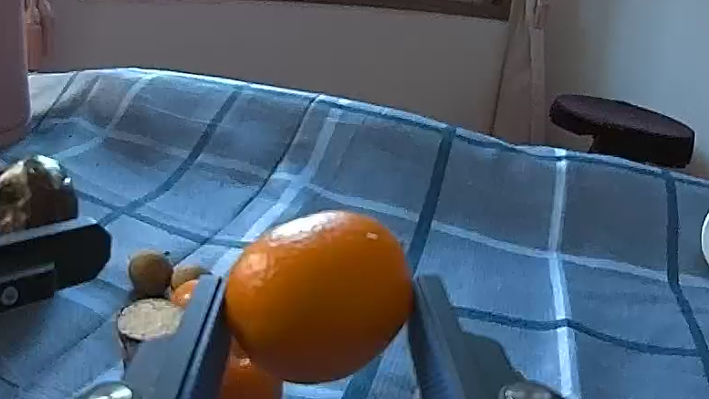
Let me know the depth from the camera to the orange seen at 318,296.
about 3.9 inches
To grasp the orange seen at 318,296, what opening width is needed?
about 1.5 inches
